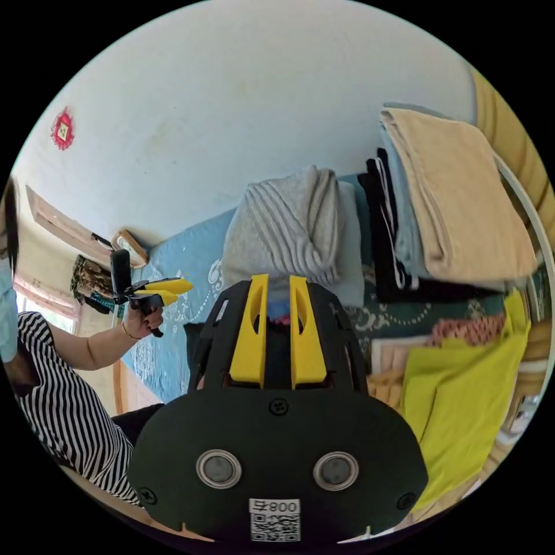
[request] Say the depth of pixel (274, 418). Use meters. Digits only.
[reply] 0.041
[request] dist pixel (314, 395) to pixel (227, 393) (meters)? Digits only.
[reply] 0.030
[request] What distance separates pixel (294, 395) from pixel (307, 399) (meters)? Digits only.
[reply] 0.005
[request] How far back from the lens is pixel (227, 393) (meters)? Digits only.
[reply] 0.047
